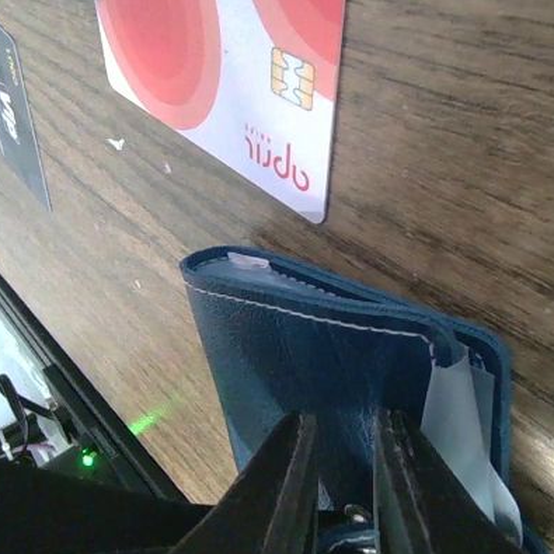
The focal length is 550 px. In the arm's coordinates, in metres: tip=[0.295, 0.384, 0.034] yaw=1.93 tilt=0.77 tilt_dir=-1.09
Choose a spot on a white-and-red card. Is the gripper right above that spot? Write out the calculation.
White-and-red card: at (220, 17)
Spot straight below the gripper: (371, 422)
Error right in the image ≈ -0.051 m
Error up in the image ≈ 0.063 m
Image right, in the arm's axes = (cos(yaw), sin(yaw)) = (cos(1.93), sin(1.93)) = (-0.352, 0.936)
Image up, in the arm's axes = (-sin(yaw), cos(yaw)) = (-0.936, -0.352)
Move = error right * image right + error up * image up = -0.051 * (-0.352, 0.936) + 0.063 * (-0.936, -0.352) = (-0.041, -0.070) m
New position = tip + move = (0.295, 0.384) + (-0.041, -0.070) = (0.254, 0.314) m
Length of the move = sqrt((-0.041)^2 + (-0.070)^2) = 0.081 m
Lined up (within 0.02 m)? 0.081 >= 0.02, so no
